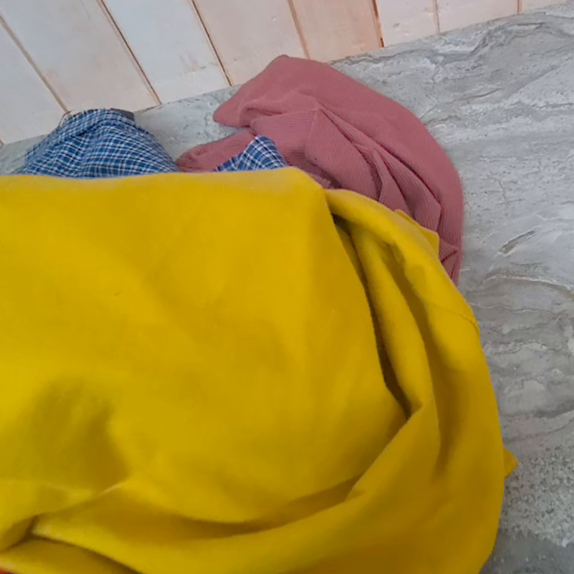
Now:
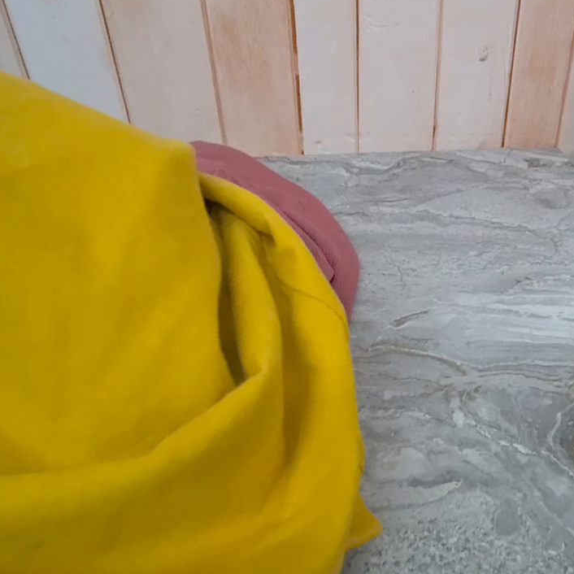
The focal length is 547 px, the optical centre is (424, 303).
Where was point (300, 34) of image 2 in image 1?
out of view
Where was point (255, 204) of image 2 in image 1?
[378, 219]
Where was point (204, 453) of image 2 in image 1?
[395, 480]
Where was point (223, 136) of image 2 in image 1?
[301, 41]
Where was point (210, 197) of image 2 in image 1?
[339, 214]
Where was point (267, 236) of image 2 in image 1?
[396, 250]
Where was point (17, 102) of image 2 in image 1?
[191, 215]
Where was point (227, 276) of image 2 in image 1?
[372, 301]
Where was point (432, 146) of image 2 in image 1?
[518, 6]
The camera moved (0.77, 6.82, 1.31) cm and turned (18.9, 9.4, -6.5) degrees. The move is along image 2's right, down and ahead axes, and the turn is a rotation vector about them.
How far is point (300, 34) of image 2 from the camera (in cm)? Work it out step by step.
In image 1: out of view, so can't triangulate
Depth ≈ 43.5 cm
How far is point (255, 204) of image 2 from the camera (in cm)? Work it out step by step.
In image 1: (378, 219)
Lens distortion: small, but non-square pixels can throw off triangulation
Depth ≈ 19.0 cm
